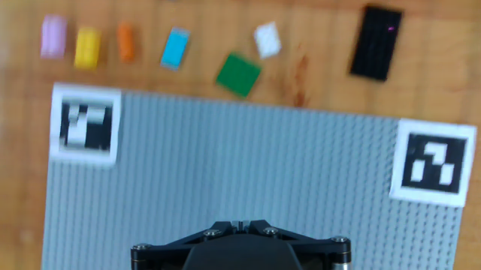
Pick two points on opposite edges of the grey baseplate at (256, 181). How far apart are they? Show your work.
True span ≈ 31.8 cm
Edges: (48, 181), (389, 181)
Apparent span = 389 − 48 = 341 px
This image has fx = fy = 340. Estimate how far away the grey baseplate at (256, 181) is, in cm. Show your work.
Depth = focal length × true span / apparent span = 340 × 31.8 / 341 = 31.7 cm
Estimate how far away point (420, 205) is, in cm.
30.0
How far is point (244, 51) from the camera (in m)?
0.307
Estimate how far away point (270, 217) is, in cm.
31.2
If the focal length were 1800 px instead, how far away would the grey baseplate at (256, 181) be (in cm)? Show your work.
Depth = focal length × true span / apparent span = 1800 × 31.8 / 341 = 167.9 cm
